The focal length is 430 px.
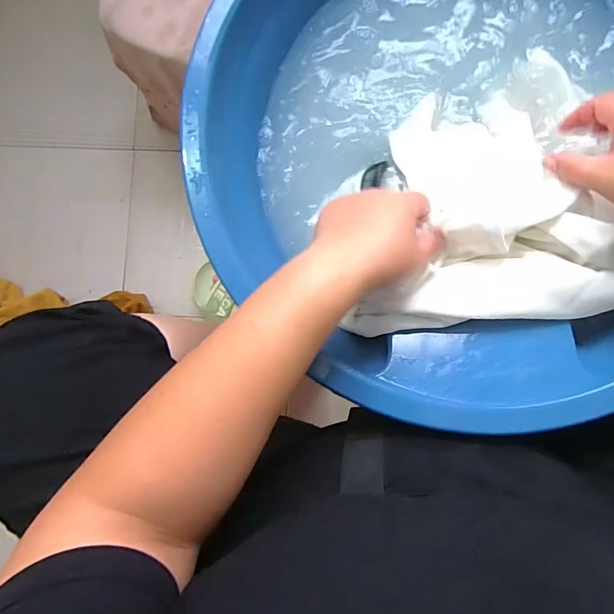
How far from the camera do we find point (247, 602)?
231 mm

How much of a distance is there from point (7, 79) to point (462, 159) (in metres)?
0.890

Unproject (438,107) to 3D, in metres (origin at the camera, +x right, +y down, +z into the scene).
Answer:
(0.129, -0.195, 0.410)

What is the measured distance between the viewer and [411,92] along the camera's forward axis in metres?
0.413

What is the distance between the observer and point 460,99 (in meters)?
0.408

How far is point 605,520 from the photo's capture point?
0.262m

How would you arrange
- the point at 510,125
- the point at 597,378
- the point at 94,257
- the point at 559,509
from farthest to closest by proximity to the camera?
the point at 94,257
the point at 510,125
the point at 597,378
the point at 559,509

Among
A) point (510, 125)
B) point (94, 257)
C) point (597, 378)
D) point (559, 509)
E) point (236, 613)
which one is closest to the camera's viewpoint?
point (236, 613)

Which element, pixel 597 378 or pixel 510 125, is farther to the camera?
pixel 510 125

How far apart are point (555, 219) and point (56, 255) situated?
2.691 feet

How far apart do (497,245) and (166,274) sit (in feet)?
2.068

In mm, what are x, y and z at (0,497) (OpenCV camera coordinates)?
(-258, 161, 391)

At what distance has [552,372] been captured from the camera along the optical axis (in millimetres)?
330

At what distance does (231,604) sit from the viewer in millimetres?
228

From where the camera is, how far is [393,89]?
0.415 meters

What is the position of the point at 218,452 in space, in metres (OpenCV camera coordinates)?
(-0.051, 0.085, 0.261)

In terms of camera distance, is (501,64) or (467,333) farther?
(501,64)

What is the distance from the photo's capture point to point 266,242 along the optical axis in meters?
0.406

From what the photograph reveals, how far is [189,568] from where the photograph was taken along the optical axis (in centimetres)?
25.7

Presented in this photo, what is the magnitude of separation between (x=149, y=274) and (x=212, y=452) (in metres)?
0.620

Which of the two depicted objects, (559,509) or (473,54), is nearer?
(559,509)

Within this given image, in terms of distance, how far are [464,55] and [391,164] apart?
0.432ft

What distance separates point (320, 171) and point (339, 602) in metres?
0.348
